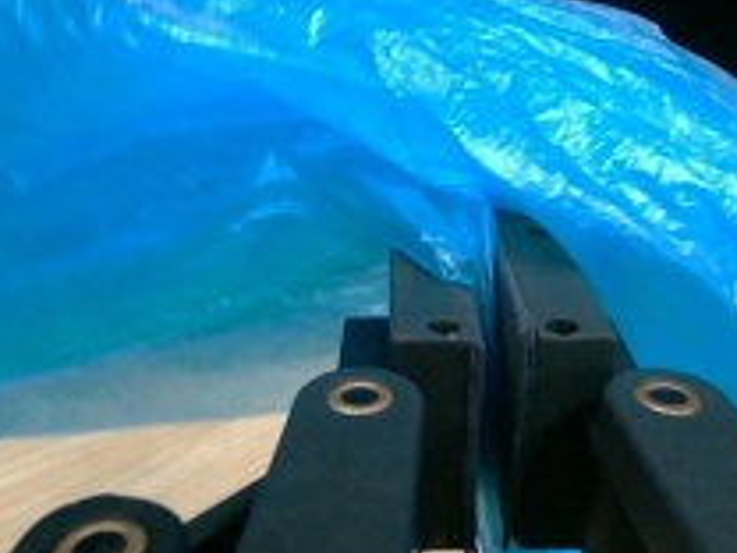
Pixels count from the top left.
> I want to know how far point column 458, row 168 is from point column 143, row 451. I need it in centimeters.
About 38.0 cm
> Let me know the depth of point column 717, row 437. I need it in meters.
About 0.065 m
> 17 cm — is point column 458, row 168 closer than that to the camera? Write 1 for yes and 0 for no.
1
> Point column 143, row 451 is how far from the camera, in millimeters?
About 436 mm
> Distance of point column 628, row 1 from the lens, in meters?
About 1.386 m
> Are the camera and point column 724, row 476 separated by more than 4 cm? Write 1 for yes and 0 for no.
1
